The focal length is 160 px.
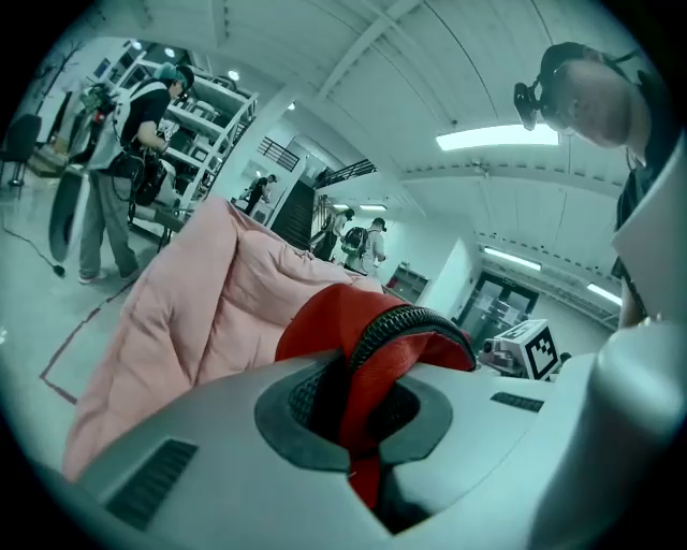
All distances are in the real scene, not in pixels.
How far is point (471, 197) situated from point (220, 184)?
4.40 m

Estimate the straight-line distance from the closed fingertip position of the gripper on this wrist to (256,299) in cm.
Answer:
41.7

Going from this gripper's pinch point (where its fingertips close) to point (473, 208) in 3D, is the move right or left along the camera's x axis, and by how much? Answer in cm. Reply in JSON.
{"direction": "right", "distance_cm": 275.3}

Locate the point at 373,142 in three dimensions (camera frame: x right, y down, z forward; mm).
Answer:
(518, -2586, 2662)

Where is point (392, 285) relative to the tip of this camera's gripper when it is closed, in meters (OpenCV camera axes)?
(1.203, 0.252, 4.093)

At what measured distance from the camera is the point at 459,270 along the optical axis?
3.85 m

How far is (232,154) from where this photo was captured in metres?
1.75

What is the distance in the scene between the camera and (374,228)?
291.0 cm

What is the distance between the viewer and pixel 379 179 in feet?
13.42

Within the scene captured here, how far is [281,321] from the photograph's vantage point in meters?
0.48

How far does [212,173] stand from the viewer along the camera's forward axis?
1621 millimetres

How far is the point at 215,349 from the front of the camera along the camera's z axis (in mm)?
331

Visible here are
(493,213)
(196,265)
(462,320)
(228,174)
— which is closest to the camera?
(196,265)

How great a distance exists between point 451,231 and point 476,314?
343.1cm

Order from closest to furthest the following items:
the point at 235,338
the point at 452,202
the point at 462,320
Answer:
the point at 235,338 → the point at 452,202 → the point at 462,320

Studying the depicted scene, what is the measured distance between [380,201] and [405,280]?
2843 millimetres

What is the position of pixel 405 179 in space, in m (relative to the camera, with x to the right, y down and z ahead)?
(1.269, -2.036, 3.127)

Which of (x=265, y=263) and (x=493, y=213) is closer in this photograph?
(x=265, y=263)

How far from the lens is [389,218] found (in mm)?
5061

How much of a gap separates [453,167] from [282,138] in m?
8.69

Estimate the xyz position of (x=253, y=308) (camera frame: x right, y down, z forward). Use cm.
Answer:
(-27.0, 10.3, 43.0)

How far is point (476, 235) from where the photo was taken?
143.74 inches

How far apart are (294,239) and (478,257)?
6085 millimetres

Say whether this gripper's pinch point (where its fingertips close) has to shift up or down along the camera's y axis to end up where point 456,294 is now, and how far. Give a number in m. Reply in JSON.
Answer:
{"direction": "down", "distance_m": 0.582}

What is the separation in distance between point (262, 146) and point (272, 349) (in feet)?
32.56

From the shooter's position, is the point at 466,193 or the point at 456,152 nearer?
the point at 456,152

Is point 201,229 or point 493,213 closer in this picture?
point 201,229
